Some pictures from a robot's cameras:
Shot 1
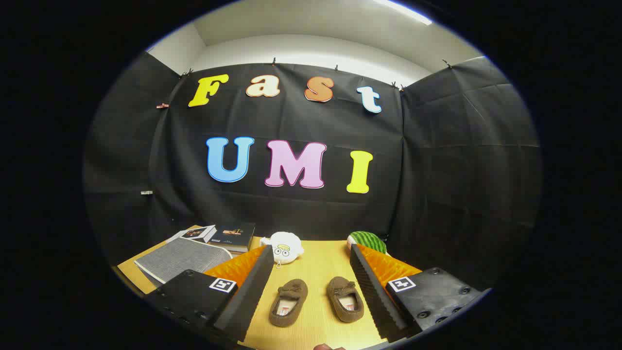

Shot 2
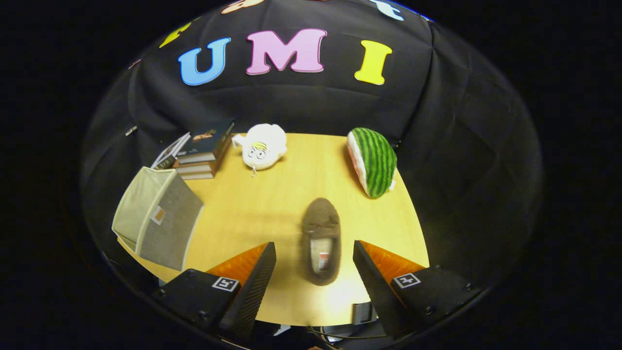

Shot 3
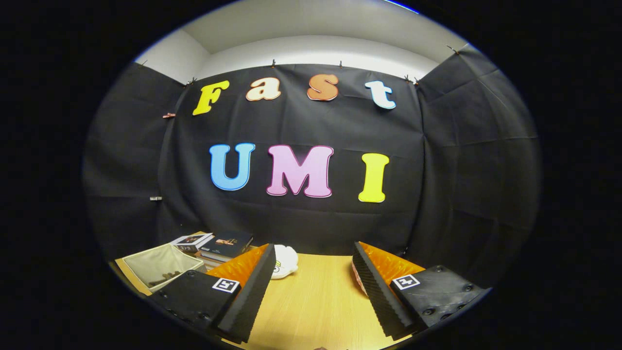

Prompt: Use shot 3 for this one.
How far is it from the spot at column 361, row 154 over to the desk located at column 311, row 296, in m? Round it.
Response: 0.83 m.

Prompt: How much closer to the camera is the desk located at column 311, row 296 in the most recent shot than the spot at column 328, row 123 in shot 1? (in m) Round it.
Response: 0.56 m.

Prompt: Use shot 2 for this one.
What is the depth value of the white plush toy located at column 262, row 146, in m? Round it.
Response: 0.48 m.

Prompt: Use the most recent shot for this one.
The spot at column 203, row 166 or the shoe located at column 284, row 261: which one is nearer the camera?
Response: The shoe located at column 284, row 261.

